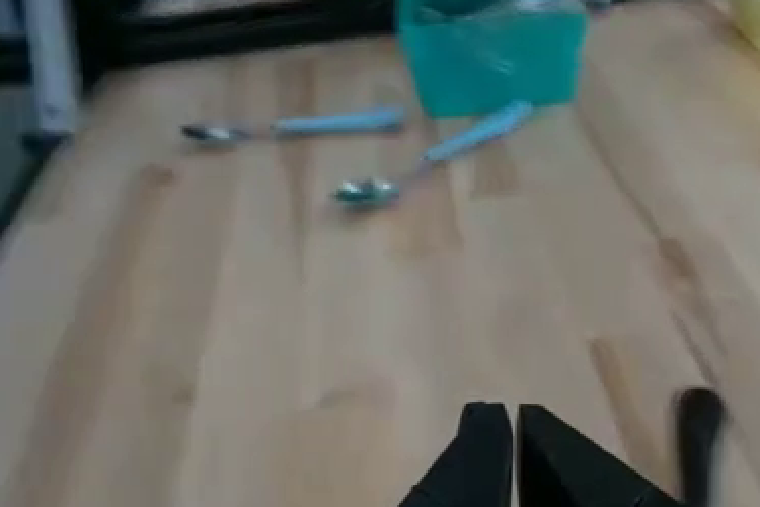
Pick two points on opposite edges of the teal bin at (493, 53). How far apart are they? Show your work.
True size ~ 11.8 cm
Opposite edges: (402, 41), (582, 41)
Apparent size = 582 - 402 = 180 px
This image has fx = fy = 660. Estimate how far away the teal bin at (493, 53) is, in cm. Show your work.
Distance from the camera = focal length * true size / apparent size = 660 * 11.8 / 180 = 43.3 cm
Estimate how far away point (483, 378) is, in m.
0.289
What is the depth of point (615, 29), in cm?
55.8
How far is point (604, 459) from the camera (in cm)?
8.4
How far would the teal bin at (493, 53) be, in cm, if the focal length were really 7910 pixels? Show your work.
Distance from the camera = focal length * true size / apparent size = 7910 * 11.8 / 180 = 518.5 cm
